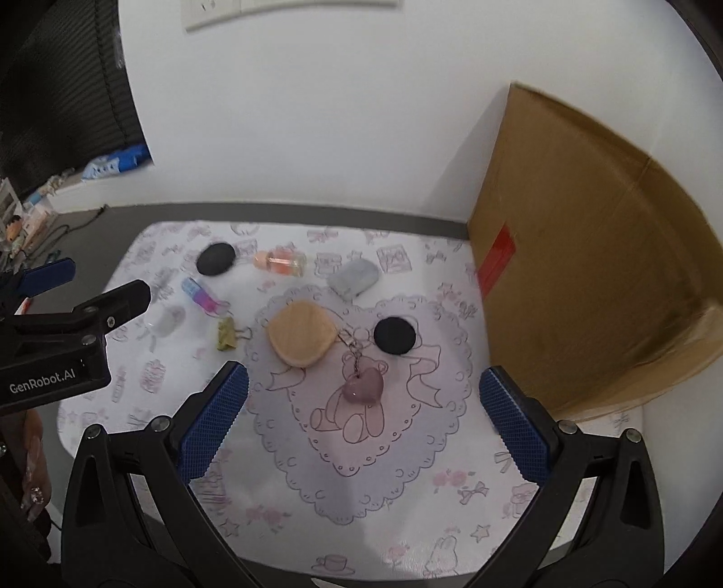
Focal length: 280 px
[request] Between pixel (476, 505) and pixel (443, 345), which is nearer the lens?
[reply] pixel (476, 505)
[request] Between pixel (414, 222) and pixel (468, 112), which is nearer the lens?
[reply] pixel (468, 112)
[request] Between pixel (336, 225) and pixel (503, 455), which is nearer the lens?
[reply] pixel (503, 455)
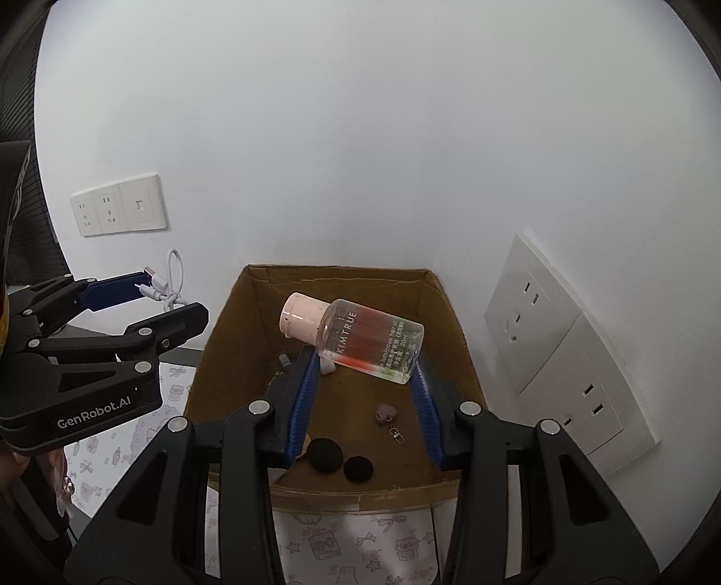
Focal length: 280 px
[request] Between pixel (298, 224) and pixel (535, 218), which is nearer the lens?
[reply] pixel (535, 218)
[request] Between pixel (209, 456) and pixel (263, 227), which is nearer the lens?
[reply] pixel (209, 456)
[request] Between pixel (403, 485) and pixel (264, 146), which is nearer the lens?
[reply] pixel (264, 146)
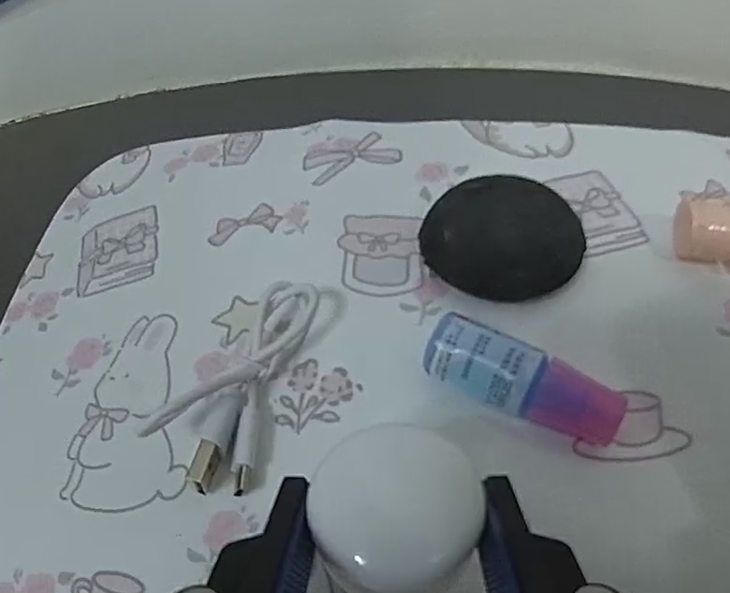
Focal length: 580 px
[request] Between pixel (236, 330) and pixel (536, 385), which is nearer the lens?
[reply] pixel (536, 385)
